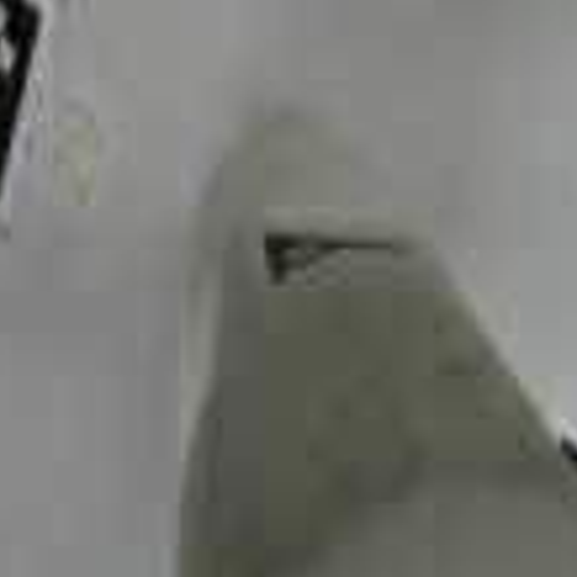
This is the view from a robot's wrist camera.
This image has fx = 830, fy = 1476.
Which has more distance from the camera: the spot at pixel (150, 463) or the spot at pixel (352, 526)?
The farther one is the spot at pixel (150, 463).
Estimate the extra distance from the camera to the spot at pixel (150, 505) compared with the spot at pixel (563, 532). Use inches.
It's 3.8 inches farther away.
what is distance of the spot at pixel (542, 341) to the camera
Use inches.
6.3 inches.
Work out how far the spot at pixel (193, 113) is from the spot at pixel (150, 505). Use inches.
Approximately 1.7 inches.
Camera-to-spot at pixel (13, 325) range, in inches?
Roughly 5.8 inches.
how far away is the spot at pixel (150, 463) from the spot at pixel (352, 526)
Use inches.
I get 3.9 inches.
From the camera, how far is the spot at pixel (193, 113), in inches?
5.8 inches or so.
